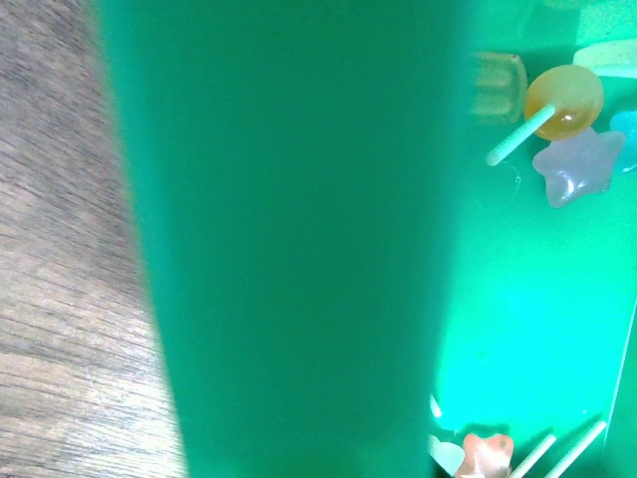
Say the depth of the surface at (x=277, y=40). Measure in inches. Tell me briefly. -> Close to 3.2 inches.
Could you check which is nearer to the camera, the surface at (x=217, y=248) or the surface at (x=519, y=396)? Answer in a sentence. -> It looks like the surface at (x=217, y=248) is nearer.
closer one? the surface at (x=127, y=65) / the surface at (x=408, y=242)
Tell me briefly. -> The surface at (x=127, y=65), it seems.
Estimate how far from the lens the surface at (x=290, y=137) is. Measure in inches. Answer in a sentence. -> Its depth is about 3.5 inches.
Is the surface at (x=167, y=227) more than 2 inches from where the picture was taken? Reply YES or NO. -> YES
What is the true 3D distance from the surface at (x=167, y=227) to the surface at (x=519, y=396), in inches? Tell me briefly. -> Close to 4.7 inches.
